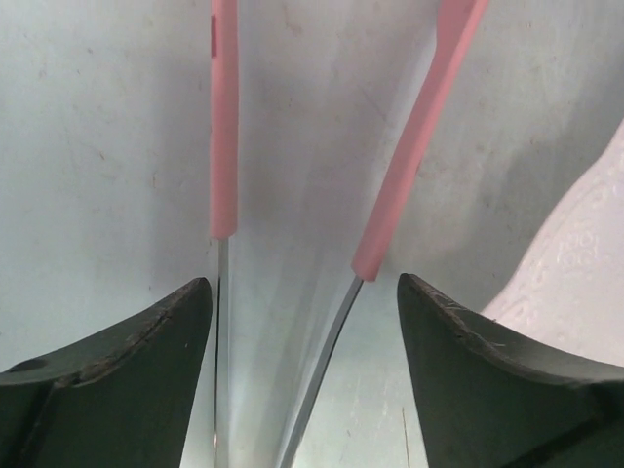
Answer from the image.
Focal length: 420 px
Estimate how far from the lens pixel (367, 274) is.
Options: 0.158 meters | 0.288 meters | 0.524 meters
0.158 meters
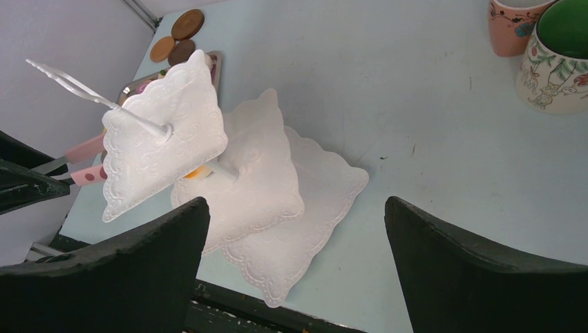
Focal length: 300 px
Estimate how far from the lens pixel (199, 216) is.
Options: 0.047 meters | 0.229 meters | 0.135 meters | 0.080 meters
0.135 meters
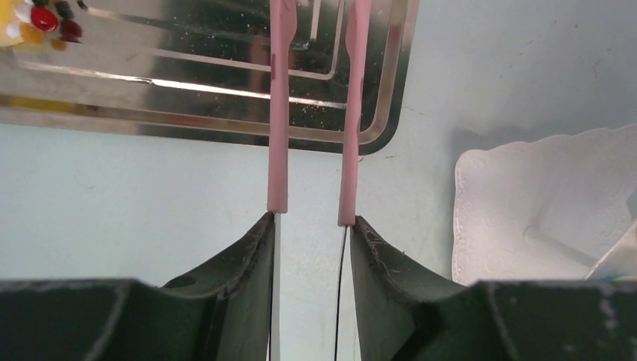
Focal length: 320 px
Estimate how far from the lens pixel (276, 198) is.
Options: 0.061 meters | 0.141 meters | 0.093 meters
0.141 meters
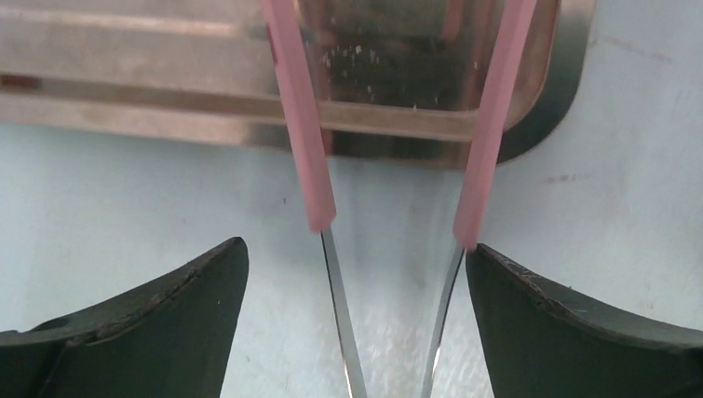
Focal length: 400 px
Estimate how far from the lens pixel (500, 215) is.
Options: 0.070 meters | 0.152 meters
0.152 meters
